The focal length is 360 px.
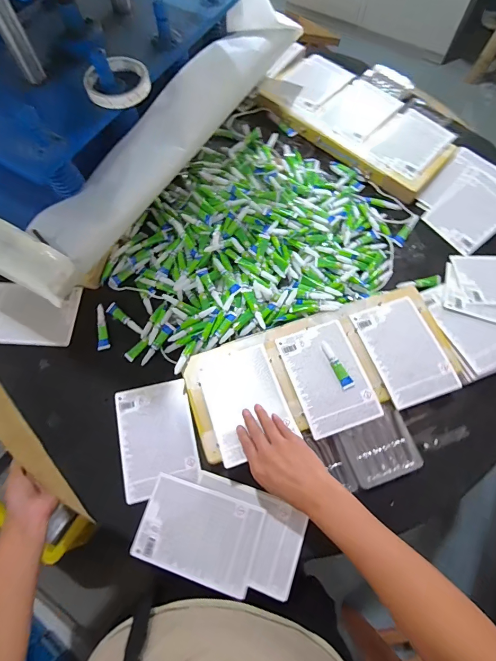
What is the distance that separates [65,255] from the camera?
19.71 inches

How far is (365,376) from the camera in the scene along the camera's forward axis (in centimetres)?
56.1

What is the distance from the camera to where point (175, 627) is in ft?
1.35

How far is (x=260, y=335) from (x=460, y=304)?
0.36 m

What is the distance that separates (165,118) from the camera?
573 millimetres

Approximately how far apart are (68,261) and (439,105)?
0.88 meters

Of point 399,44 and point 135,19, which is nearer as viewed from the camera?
point 135,19

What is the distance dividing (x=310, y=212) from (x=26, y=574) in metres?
0.69

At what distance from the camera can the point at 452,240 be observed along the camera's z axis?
2.297 feet

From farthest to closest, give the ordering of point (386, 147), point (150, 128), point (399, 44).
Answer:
point (399, 44) → point (386, 147) → point (150, 128)

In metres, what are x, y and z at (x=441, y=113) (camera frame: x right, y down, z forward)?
(0.441, -0.495, 0.818)

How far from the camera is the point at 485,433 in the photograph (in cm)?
57.2

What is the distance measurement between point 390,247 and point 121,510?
0.83 m

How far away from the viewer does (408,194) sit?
72.3 centimetres

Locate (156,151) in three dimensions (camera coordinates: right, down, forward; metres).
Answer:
(-0.146, -0.284, 0.567)

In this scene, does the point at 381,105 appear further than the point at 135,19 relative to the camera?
Yes

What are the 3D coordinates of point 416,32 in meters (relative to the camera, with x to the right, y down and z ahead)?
(0.952, -1.689, 2.026)

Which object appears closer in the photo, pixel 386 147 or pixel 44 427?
pixel 44 427

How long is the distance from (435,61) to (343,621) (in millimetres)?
2756

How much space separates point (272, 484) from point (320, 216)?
1.583 ft

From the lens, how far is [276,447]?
467 millimetres

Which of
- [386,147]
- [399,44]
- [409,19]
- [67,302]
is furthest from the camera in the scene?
[399,44]

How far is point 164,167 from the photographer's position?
576 mm
